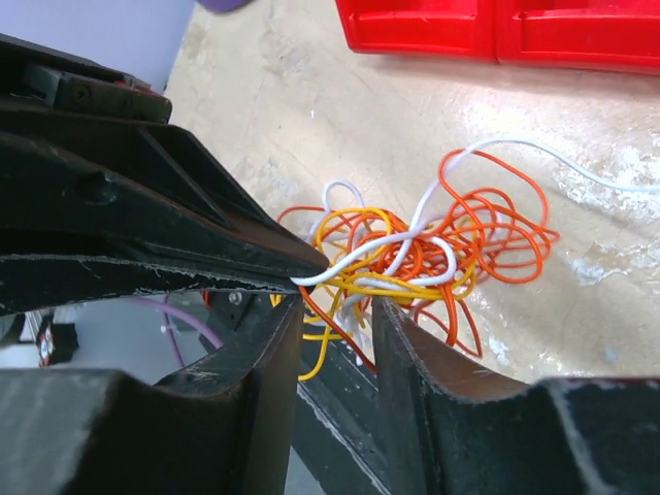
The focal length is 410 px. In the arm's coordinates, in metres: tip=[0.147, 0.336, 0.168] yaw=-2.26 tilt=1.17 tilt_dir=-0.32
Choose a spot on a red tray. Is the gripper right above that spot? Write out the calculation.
Red tray: at (613, 35)
Going straight down, the gripper lands at: (356, 303)
Error right in the picture ≈ 0.086 m
Error up in the picture ≈ 0.130 m
Picture right, in the arm's axes = (cos(yaw), sin(yaw)) = (cos(-2.26), sin(-2.26)) = (-0.636, -0.772)
Picture up, in the arm's axes = (-sin(yaw), cos(yaw)) = (0.772, -0.636)
Move = error right × picture right + error up × picture up = 0.086 × (-0.636, -0.772) + 0.130 × (0.772, -0.636) = (0.046, -0.149) m
Target = tip + move = (0.147, 0.336) + (0.046, -0.149) = (0.193, 0.187) m
Length of the move = √(0.046² + (-0.149)²) = 0.156 m
Lined up (within 0.02 m)? 0.156 ≥ 0.02, so no
